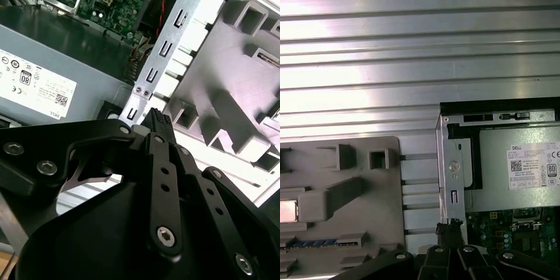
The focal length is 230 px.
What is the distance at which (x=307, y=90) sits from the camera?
1.273ft

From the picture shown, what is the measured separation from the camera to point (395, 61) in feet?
1.26

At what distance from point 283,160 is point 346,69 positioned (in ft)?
0.58

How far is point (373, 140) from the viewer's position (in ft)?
1.23

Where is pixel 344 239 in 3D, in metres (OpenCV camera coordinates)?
(-0.112, 0.149, 0.347)

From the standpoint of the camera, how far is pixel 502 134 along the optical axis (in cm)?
21.2

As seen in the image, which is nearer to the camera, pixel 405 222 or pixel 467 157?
pixel 467 157

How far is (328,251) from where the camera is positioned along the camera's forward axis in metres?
0.37

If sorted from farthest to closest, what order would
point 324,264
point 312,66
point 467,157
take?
point 312,66, point 324,264, point 467,157

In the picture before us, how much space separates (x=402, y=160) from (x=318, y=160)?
133mm

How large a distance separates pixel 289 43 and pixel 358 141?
0.20 m

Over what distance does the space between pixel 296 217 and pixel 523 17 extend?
0.49 metres

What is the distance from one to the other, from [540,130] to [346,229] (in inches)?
12.49

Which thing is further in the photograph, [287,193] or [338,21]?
[338,21]

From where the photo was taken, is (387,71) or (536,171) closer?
(536,171)

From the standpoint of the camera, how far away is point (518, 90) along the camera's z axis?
371mm

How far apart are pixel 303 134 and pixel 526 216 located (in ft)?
1.24

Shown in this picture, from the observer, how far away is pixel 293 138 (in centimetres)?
38.6

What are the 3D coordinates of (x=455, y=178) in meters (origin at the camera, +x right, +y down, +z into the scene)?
(0.031, 0.034, 0.200)

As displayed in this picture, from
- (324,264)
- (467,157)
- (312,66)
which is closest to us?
(467,157)

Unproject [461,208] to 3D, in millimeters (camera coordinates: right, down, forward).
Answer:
(36, 60, 198)

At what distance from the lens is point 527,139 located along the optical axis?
0.21 metres

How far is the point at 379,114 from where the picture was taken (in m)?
0.38
